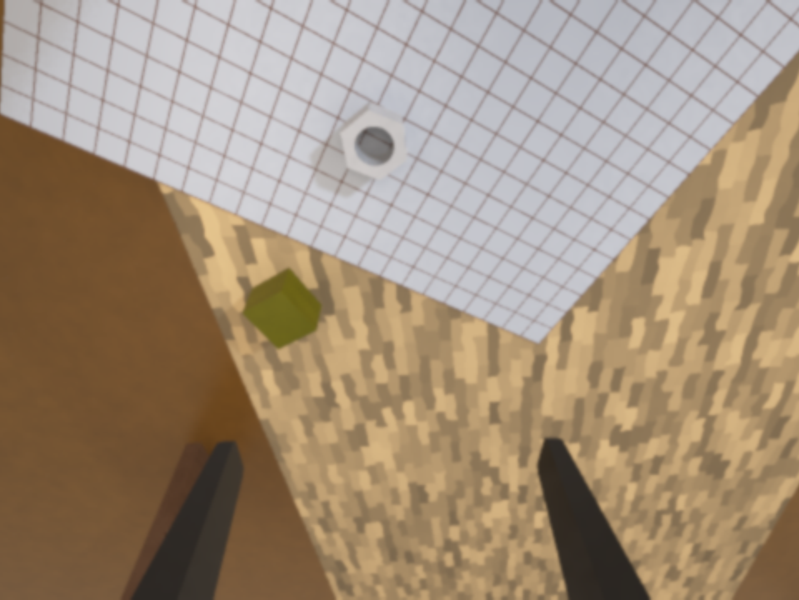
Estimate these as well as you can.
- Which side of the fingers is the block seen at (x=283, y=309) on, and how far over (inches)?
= 3 left
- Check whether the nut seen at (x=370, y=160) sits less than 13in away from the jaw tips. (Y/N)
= Y.
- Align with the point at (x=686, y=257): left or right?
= right
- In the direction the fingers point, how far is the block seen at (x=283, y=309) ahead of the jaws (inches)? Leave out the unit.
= 8
